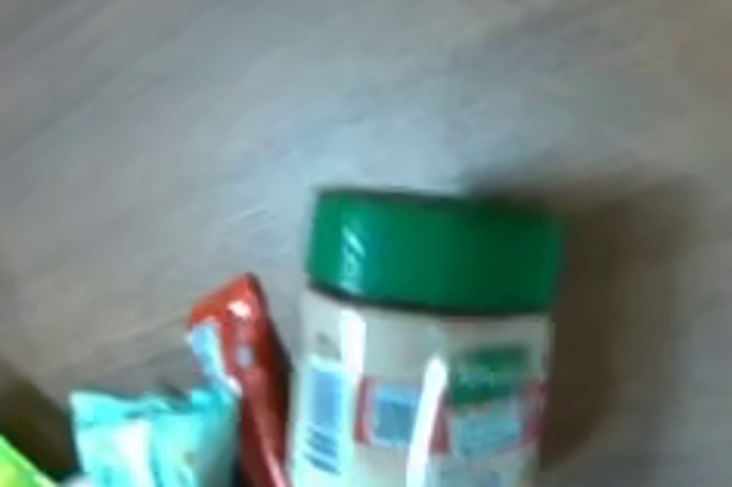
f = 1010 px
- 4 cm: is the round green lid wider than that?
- no
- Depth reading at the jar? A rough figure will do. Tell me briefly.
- Somewhere near 24 cm.
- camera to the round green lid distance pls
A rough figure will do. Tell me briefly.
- 24 cm or so.
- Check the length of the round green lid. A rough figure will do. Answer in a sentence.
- I make the round green lid about 6 cm.
